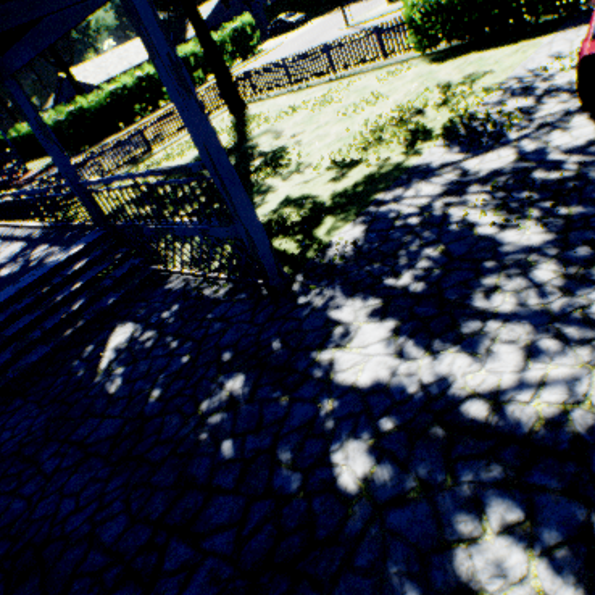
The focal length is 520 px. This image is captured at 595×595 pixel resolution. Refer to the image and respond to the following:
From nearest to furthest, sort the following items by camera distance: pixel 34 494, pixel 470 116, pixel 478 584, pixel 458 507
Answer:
1. pixel 478 584
2. pixel 458 507
3. pixel 34 494
4. pixel 470 116

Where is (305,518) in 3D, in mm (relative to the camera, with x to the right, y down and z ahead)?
(65, 1804, 4223)

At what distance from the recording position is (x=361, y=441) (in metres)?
4.65

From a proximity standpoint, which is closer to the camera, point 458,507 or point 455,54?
point 458,507

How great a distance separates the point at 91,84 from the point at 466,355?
5516cm

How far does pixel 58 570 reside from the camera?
4.84m

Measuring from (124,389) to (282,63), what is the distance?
18537mm

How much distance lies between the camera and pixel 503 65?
41.0 ft

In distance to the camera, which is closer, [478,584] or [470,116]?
[478,584]

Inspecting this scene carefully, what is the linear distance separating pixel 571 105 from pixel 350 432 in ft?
24.4

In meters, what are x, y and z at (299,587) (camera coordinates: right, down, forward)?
(0.01, 2.11, 3.76)

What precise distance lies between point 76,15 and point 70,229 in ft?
20.8

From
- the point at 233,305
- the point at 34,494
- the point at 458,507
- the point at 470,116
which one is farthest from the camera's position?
the point at 470,116

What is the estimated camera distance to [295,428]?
16.8 ft

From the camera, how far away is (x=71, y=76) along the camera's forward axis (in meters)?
47.5

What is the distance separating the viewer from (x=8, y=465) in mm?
6689

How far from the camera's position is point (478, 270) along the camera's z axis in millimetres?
6075

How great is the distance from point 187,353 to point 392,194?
4397 millimetres

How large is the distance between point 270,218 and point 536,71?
6.63 m

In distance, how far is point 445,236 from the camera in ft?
23.0

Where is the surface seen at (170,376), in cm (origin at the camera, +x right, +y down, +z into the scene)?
(-170, 105, 689)

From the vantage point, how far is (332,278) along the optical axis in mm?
7304

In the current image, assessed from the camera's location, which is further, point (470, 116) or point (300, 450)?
point (470, 116)
